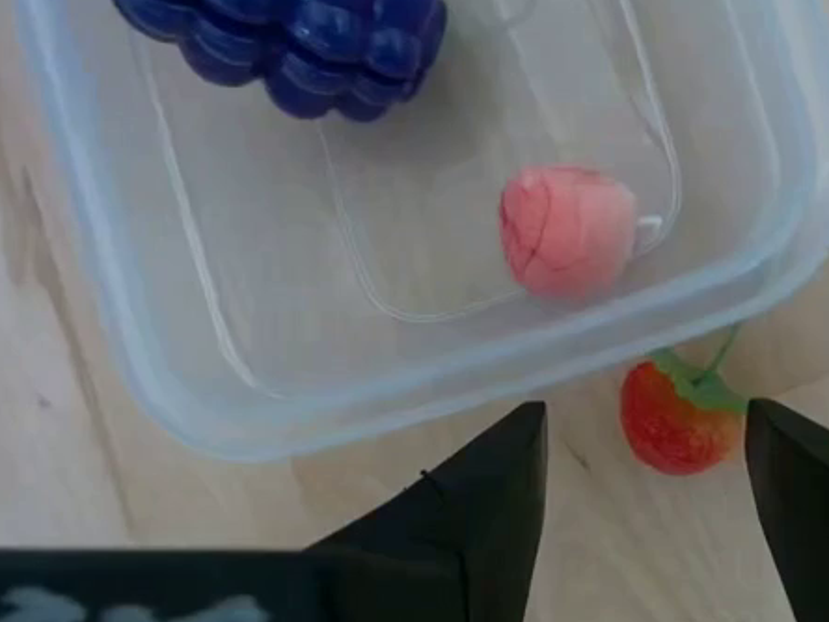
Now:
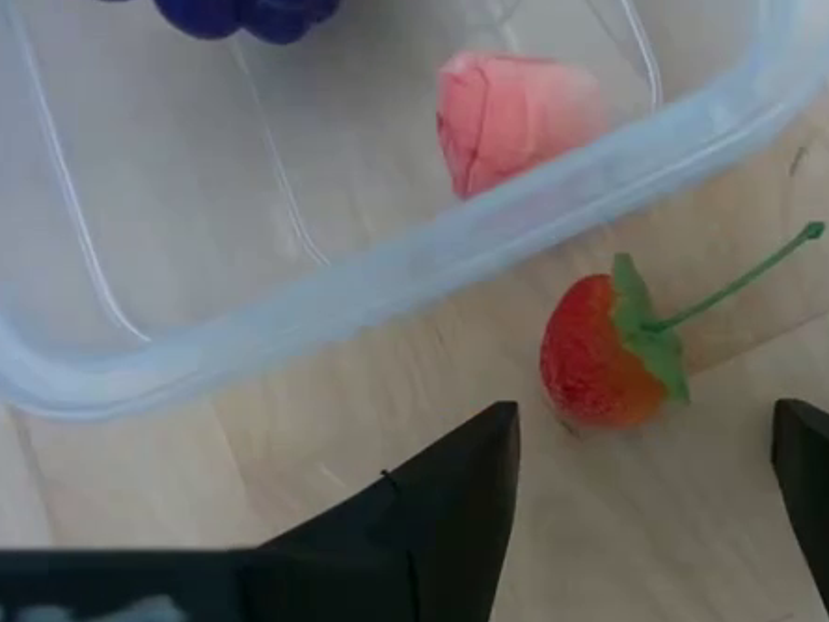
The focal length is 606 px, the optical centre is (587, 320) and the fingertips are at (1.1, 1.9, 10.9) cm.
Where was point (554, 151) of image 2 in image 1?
[600, 261]
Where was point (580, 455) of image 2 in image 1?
[589, 482]
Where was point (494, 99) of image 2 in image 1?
[555, 212]
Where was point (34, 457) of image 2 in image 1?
[111, 453]
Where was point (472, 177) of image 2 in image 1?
[529, 268]
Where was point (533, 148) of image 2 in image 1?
[583, 254]
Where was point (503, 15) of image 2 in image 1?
[552, 113]
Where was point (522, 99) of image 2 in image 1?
[577, 215]
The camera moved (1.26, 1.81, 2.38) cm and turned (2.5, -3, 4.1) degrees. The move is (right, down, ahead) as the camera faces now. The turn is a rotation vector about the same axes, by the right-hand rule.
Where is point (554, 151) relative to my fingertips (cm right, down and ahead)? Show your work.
Match in image 1: (600, 261)
Lens distortion: small
With the camera's turn undone = (600, 261) rotated by (-2.5, 3, -4.1) degrees = (628, 286)
Shift in y = 286 - 151 = 135 px
Pixels from centre = 286 - 320 = -34 px
Depth = (focal length * move down - pixels from centre * move ahead) / shift = (606 * 1.81 - (-34) * 2.38) / 135 = (1096.86 - (-80.92)) / 135 = 1177.78 / 135 = 8.7 cm
Right of the camera = (x - centre x) * depth / focal length = (554 - 587) * 8.7 / 606 = -0.5 cm
Down from the camera = (y - centre y) * depth / focal length = (151 - 320) * 8.7 / 606 = -2.4 cm
From the fingertips = (right, down, depth) - fingertips = (-0.5, -2.4, 8.7) - (1.1, 1.9, 10.9) = (-1.6, -4.3, -2.2) cm
If I closed now, would that point be between the fingertips? no
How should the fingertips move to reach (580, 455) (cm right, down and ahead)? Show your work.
Match in image 1: (589, 482)
Lens distortion: small
With the camera's turn undone = (589, 482) rotated by (-2.5, 3, -4.1) degrees = (634, 509)
Shift in x = 634 - 580 = 54 px
Pixels from centre = 634 - 587 = 47 px
Depth = (focal length * move right - pixels from centre * move ahead) / shift = (606 * 1.26 - 47 * 2.38) / 54 = (763.56 - 111.86) / 54 = 651.7 / 54 = 12.1 cm
Right of the camera = (x - centre x) * depth / focal length = (580 - 587) * 12.1 / 606 = -0.1 cm
Down from the camera = (y - centre y) * depth / focal length = (455 - 320) * 12.1 / 606 = 2.7 cm
From the fingertips = (right, down, depth) - fingertips = (-0.1, 2.7, 12.1) - (1.1, 1.9, 10.9) = (-1.2, 0.8, 1.2) cm
If I closed now, would that point be between the fingertips? maybe
